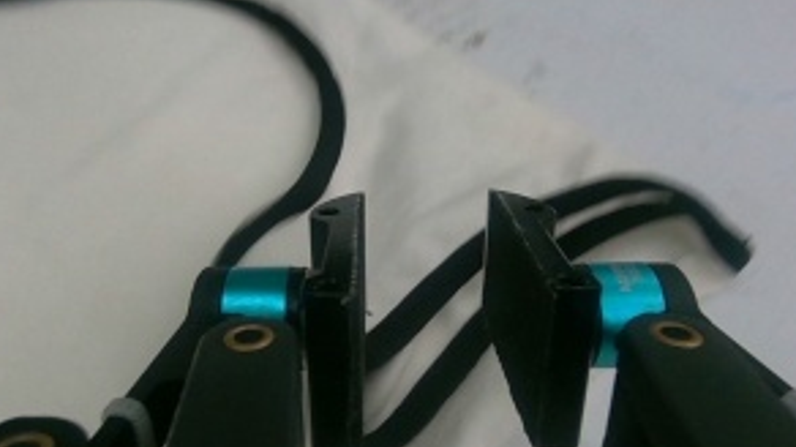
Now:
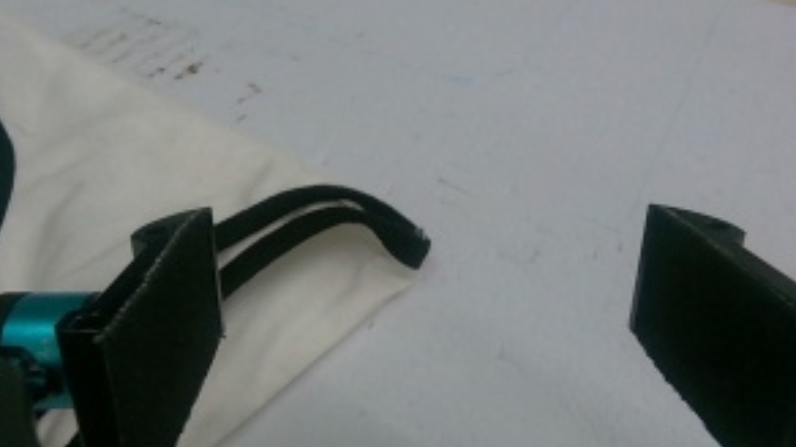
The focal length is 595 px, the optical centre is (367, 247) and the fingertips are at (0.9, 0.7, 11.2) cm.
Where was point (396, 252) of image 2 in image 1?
[723, 251]
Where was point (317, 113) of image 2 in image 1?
[604, 102]
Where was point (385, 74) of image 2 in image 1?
[664, 77]
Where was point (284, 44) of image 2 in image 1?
[561, 29]
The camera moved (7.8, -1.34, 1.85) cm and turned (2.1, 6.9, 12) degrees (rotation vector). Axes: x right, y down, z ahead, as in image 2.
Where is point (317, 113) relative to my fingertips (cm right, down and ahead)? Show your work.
Same point in image 1: (604, 102)
Lens distortion: small
With the camera's turn undone = (604, 102) rotated by (-2.1, -6.9, -12) degrees = (492, 93)
Parallax in x = 492 - 317 = 175 px
Pixels from centre = 492 - 367 = 125 px
Depth = (focal length · move right - pixels from centre · move ahead) / parallax = (595 · 7.8 - 125 · 1.85) / 175 = (4641 - 231.25) / 175 = 4409.75 / 175 = 25.2 cm
Right of the camera = (x - centre x) · depth / focal length = (317 - 367) · 25.2 / 595 = -2.1 cm
Down from the camera = (y - centre y) · depth / focal length = (113 - 247) · 25.2 / 595 = -5.7 cm
From the fingertips = (right, down, depth) - fingertips = (-2.1, -5.7, 25.2) - (0.9, 0.7, 11.2) = (-3.0, -6.4, 14.0) cm
If I closed now, would that point be between the fingertips? no
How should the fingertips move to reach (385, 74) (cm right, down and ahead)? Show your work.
Same point in image 1: (664, 77)
Lens distortion: small
With the camera's turn undone = (664, 77) rotated by (-2.1, -6.9, -12) degrees = (541, 60)
Parallax in x = 541 - 385 = 156 px
Pixels from centre = 541 - 367 = 174 px
Depth = (focal length · move right - pixels from centre · move ahead) / parallax = (595 · 7.8 - 174 · 1.85) / 156 = (4641 - 321.9) / 156 = 4319.1 / 156 = 27.7 cm
Right of the camera = (x - centre x) · depth / focal length = (385 - 367) · 27.7 / 595 = 0.8 cm
Down from the camera = (y - centre y) · depth / focal length = (74 - 247) · 27.7 / 595 = -8.1 cm
From the fingertips = (right, down, depth) - fingertips = (0.8, -8.1, 27.7) - (0.9, 0.7, 11.2) = (-0.1, -8.8, 16.5) cm
If I closed now, would that point be between the fingertips? no
